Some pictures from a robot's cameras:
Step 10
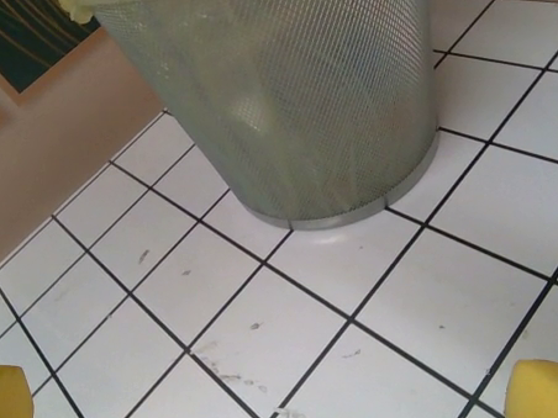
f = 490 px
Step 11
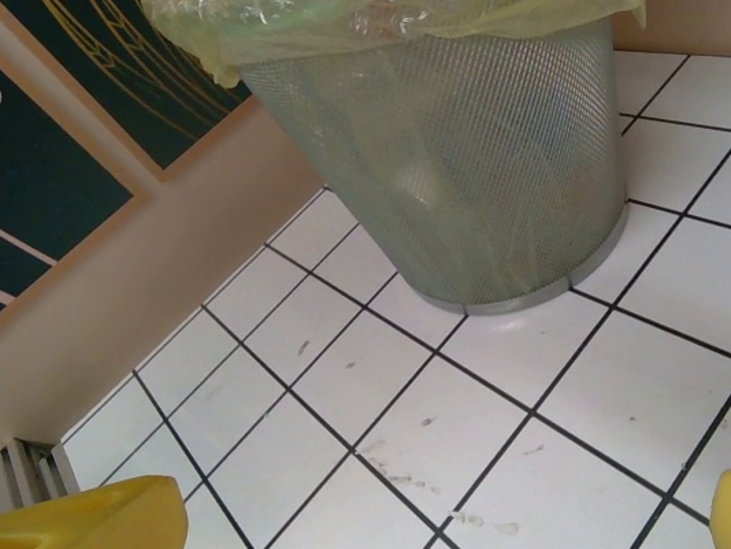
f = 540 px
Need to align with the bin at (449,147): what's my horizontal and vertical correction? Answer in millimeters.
5 right / 14 up

